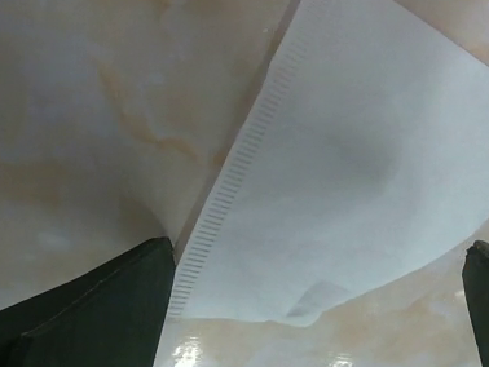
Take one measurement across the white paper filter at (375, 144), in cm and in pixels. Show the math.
Real size: about 11.4 cm
Opposite edges: (251, 321), (449, 40)
Apparent size = sqrt((449 - 251)^2 + (321 - 40)^2) = 344 px
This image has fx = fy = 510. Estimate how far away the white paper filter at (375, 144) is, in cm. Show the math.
Depth = focal length * real size / apparent size = 510 * 11.4 / 344 = 16.9 cm
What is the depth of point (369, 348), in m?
0.205
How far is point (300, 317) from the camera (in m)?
0.184
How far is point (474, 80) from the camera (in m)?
0.167
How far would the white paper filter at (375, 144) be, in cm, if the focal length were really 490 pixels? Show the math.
Depth = focal length * real size / apparent size = 490 * 11.4 / 344 = 16.2 cm
